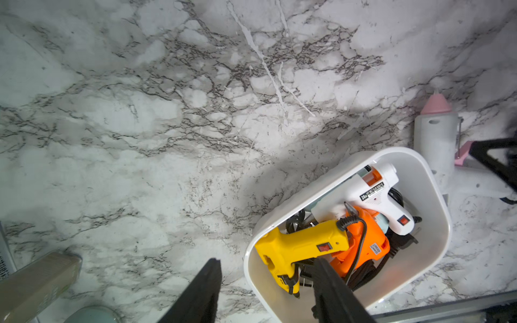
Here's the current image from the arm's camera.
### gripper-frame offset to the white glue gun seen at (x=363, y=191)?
Right by 11.1 cm, down by 2.8 cm, forward by 10.6 cm.

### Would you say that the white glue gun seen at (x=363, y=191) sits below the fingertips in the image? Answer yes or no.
No.

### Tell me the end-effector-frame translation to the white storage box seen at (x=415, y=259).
Right by 19.6 cm, down by 12.1 cm, forward by 9.5 cm.

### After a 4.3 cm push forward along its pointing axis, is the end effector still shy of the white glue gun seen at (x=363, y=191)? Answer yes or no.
Yes.

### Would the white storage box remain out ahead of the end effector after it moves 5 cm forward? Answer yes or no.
Yes.

